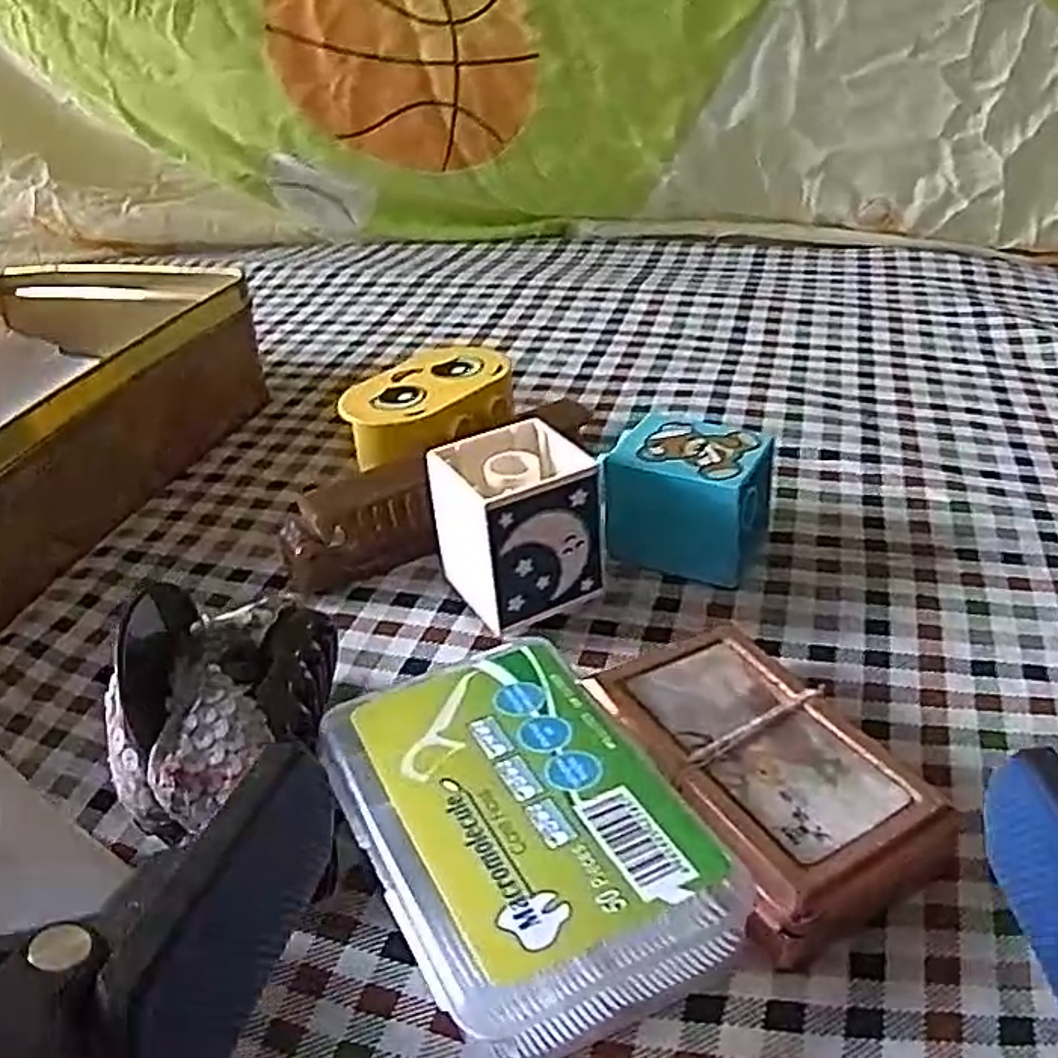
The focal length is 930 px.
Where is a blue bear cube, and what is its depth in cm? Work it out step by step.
Location: (682, 480)
Edge pixels: (666, 572), (704, 420)
Span in the image = √((704 - 666)² + (572 - 420)²) = 157 px
Actual span ≈ 4.2 cm
Distance from the camera = focal length × actual span / span in the image = 930 × 4.2 / 157 = 24.9 cm
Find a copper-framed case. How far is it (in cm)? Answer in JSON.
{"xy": [749, 740], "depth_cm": 17.3}
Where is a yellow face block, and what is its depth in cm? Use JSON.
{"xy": [430, 399], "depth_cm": 27.1}
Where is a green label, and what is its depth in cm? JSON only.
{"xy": [548, 829], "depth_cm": 14.3}
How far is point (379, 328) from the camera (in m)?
0.41
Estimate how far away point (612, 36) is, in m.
0.43
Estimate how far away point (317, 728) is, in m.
0.17
